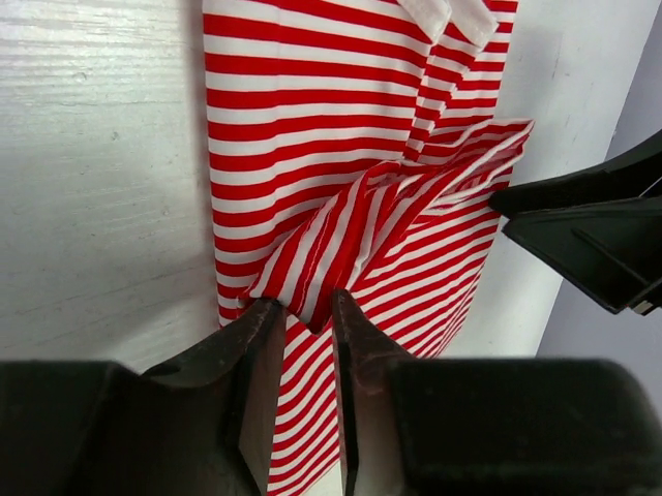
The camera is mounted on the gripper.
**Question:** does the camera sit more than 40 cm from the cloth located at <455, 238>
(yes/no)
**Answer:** no

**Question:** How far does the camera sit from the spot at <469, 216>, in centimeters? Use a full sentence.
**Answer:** The spot at <469, 216> sits 25 cm from the camera.

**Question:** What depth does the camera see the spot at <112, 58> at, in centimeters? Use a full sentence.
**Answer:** From where the picture was taken, the spot at <112, 58> is about 11 cm away.

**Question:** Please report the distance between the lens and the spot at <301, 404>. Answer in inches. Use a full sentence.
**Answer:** Looking through the camera, the spot at <301, 404> is about 8 in away.

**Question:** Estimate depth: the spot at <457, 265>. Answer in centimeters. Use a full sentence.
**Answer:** The spot at <457, 265> lies at roughly 27 cm from the camera.

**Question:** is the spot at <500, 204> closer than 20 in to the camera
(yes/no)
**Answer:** yes

